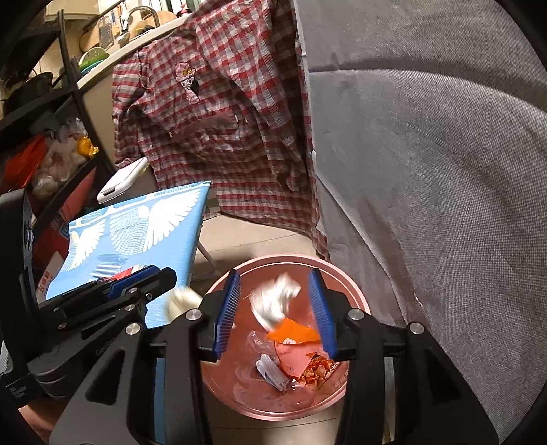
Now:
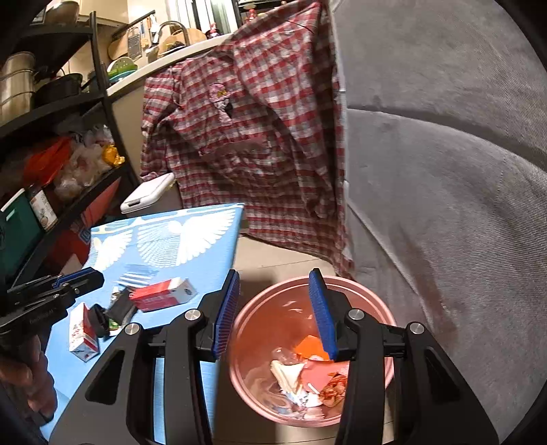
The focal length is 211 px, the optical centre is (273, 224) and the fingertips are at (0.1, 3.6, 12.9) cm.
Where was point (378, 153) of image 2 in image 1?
[340, 115]
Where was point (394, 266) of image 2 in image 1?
[364, 244]
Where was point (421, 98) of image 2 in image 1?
[375, 43]
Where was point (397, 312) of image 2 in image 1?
[370, 296]
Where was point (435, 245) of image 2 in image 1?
[404, 222]
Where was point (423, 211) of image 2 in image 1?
[388, 179]
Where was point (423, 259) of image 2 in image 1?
[392, 238]
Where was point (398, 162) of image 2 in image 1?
[358, 122]
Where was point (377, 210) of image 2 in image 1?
[343, 180]
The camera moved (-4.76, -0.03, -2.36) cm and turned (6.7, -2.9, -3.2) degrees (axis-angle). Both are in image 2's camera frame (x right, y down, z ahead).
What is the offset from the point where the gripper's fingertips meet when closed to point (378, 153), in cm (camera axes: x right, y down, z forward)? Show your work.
In image 1: (340, 115)
Lens distortion: too large to triangulate
Estimated depth ≈ 25.0 cm
Right of the camera ≈ 14.4 cm
Down from the camera ≈ -9.8 cm
Offset = (right, down, depth) − fingertips = (14.4, -9.8, 25.0) − (0.1, 3.6, 12.9) = (14.3, -13.4, 12.1) cm
Is that point where the fingertips would close? no
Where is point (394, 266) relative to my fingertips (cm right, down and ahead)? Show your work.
In image 1: (364, 244)
Lens distortion: too large to triangulate
Estimated depth ≈ 25.8 cm
Right of the camera ≈ 17.0 cm
Down from the camera ≈ 5.9 cm
Offset = (right, down, depth) − fingertips = (17.0, 5.9, 25.8) − (0.1, 3.6, 12.9) = (16.9, 2.3, 12.9) cm
Is that point where the fingertips would close? no
